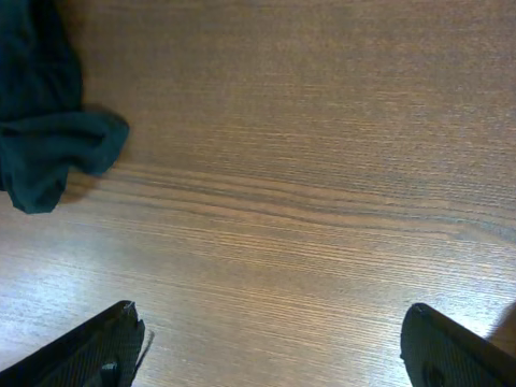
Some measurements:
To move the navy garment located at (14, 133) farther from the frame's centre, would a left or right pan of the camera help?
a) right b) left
a

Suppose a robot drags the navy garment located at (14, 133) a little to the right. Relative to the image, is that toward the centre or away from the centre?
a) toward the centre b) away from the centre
a

